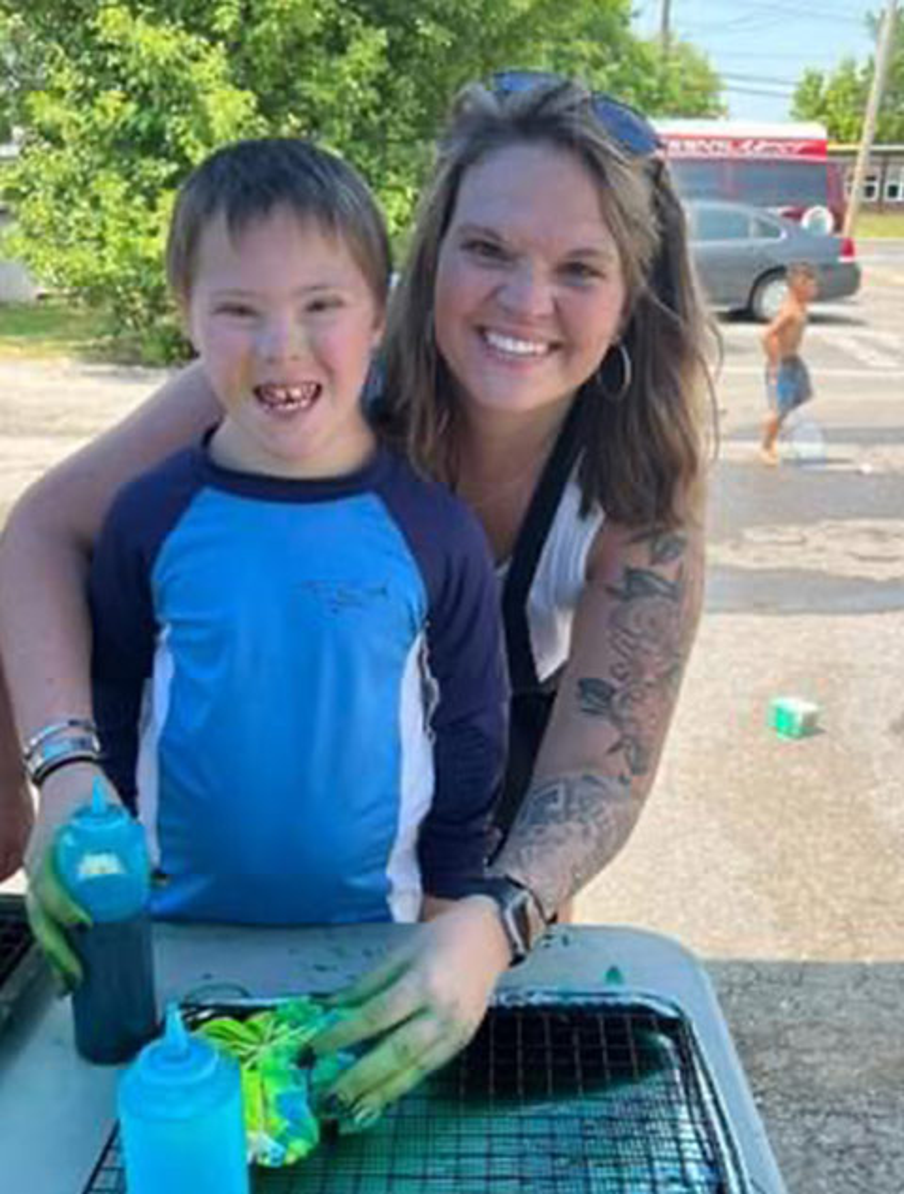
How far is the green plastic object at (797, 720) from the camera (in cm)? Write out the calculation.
Edges: (768, 718), (819, 718)
Actual size ~ 15.5 cm
Apparent size = 819 - 768 = 51 px
Focal length ~ 1380 px
Depth = focal length * actual size / apparent size = 1380 * 15.5 / 51 = 419.4 cm
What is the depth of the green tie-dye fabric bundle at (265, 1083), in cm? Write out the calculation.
Edges: (232, 1013), (294, 1164)
Actual size ~ 12.5 cm
Apparent size = sqrt((294 - 232)**2 + (1164 - 1013)**2) = 163 px
Depth = focal length * actual size / apparent size = 1380 * 12.5 / 163 = 105.8 cm
